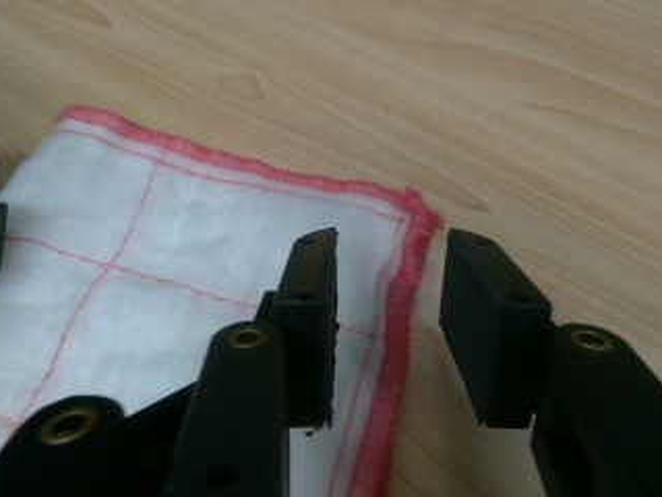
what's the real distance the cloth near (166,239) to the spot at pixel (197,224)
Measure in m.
Approx. 0.011 meters.
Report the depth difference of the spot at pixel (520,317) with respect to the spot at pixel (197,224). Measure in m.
Approx. -0.078 meters.
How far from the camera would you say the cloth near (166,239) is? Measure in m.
Approx. 0.146 meters.
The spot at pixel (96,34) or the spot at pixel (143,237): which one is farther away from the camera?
The spot at pixel (96,34).
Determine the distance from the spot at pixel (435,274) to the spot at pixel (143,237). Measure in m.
Approx. 0.093 meters.
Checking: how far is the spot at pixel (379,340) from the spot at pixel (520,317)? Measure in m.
Approx. 0.060 meters.
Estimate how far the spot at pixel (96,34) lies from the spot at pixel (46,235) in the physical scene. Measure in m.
Approx. 0.100 meters.
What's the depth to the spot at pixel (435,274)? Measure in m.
Approx. 0.134 meters.
